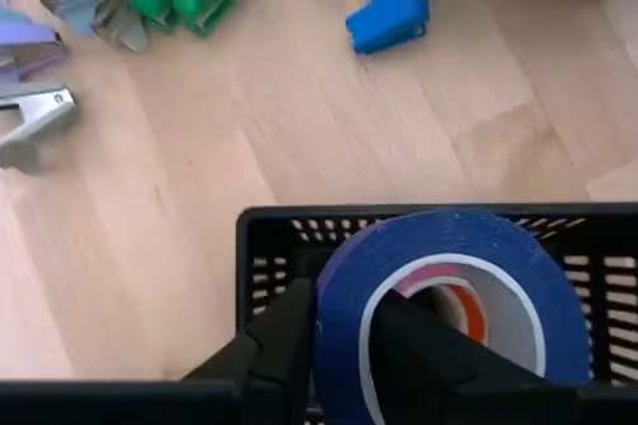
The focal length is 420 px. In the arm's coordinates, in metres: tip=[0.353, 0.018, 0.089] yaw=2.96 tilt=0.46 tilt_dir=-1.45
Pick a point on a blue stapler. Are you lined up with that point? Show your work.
Blue stapler: at (388, 26)
Spot straight below the gripper: (343, 300)
Error right in the image ≈ 0.017 m
Error up in the image ≈ 0.122 m
Image right, in the arm's axes = (cos(yaw), sin(yaw)) = (cos(2.96), sin(2.96)) = (-0.984, 0.181)
Image up, in the arm's axes = (-sin(yaw), cos(yaw)) = (-0.181, -0.984)
Move = error right × image right + error up × image up = 0.017 × (-0.984, 0.181) + 0.122 × (-0.181, -0.984) = (-0.039, -0.117) m
New position = tip + move = (0.353, 0.018) + (-0.039, -0.117) = (0.314, -0.099) m
Distance to move = √((-0.039)² + (-0.117)²) = 0.123 m
Lined up (within 0.02 m)? 0.123 ≥ 0.02, so no
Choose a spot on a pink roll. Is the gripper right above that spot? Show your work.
Pink roll: at (420, 283)
Spot straight below the gripper: (343, 300)
Error right in the image ≈ 0.018 m
Error up in the image ≈ 0.005 m
Image right, in the arm's axes = (cos(yaw), sin(yaw)) = (cos(2.96), sin(2.96)) = (-0.984, 0.181)
Image up, in the arm's axes = (-sin(yaw), cos(yaw)) = (-0.181, -0.984)
Move = error right × image right + error up × image up = 0.018 × (-0.984, 0.181) + 0.005 × (-0.181, -0.984) = (-0.019, -0.002) m
New position = tip + move = (0.353, 0.018) + (-0.019, -0.002) = (0.334, 0.016) m
Distance to move = √((-0.019)² + (-0.002)²) = 0.019 m
Lined up (within 0.02 m)? 0.019 < 0.02, so yes
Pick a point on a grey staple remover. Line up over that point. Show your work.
Grey staple remover: at (24, 128)
Spot straight below the gripper: (343, 300)
Error right in the image ≈ -0.169 m
Error up in the image ≈ 0.080 m
Image right, in the arm's axes = (cos(yaw), sin(yaw)) = (cos(2.96), sin(2.96)) = (-0.984, 0.181)
Image up, in the arm's axes = (-sin(yaw), cos(yaw)) = (-0.181, -0.984)
Move = error right × image right + error up × image up = -0.169 × (-0.984, 0.181) + 0.080 × (-0.181, -0.984) = (0.152, -0.109) m
New position = tip + move = (0.353, 0.018) + (0.152, -0.109) = (0.505, -0.091) m
Distance to move = √(0.152² + (-0.109)²) = 0.187 m
Already lined up (within 0.02 m)? 0.187 ≥ 0.02, so no
